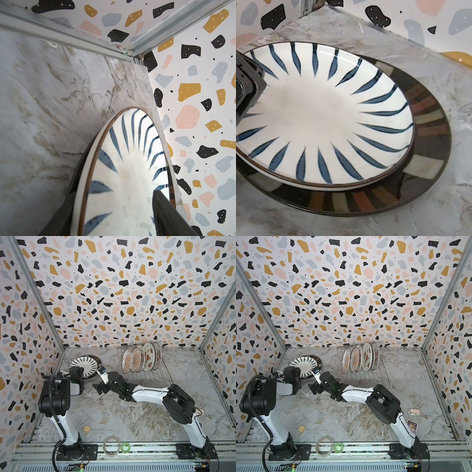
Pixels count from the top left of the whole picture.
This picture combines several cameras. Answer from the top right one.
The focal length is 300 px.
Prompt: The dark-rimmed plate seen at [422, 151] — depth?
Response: 31.0 centimeters

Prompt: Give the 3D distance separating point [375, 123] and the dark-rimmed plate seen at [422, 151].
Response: 4.9 centimeters

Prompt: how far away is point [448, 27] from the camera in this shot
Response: 49.3 centimeters

